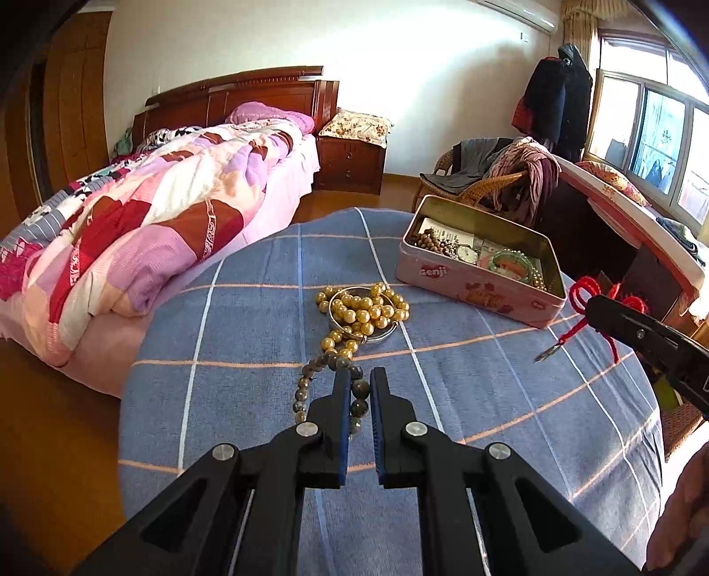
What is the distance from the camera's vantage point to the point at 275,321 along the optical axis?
23.6cm

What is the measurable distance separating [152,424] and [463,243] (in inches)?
16.20

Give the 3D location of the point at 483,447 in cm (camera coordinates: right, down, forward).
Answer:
(9.2, 10.4, 16.6)

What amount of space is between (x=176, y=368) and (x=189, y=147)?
4.230ft

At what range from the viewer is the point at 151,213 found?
0.546m

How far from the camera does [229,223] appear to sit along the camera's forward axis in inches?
22.20

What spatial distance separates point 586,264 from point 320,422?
6.225 ft

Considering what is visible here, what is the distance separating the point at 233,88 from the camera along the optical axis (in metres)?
1.550

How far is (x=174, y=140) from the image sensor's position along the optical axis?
3.152ft

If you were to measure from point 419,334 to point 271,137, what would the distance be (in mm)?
1344

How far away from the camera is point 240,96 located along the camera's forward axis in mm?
1589

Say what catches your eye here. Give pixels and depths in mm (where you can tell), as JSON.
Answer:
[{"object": "grey-brown stone bead bracelet", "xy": [330, 377]}, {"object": "blue checked tablecloth", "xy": [231, 336], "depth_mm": 214}, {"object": "open pink rectangular tin", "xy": [479, 292], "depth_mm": 269}, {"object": "thin silver bangle", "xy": [381, 336]}]

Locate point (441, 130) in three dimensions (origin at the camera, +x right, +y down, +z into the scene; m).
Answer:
(0.754, -1.576, 2.001)

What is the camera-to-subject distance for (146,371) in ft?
0.562

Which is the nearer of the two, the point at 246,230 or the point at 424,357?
the point at 424,357

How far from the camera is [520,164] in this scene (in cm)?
87.8

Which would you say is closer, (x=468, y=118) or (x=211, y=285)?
(x=211, y=285)

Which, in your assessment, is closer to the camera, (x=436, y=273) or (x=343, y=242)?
(x=436, y=273)
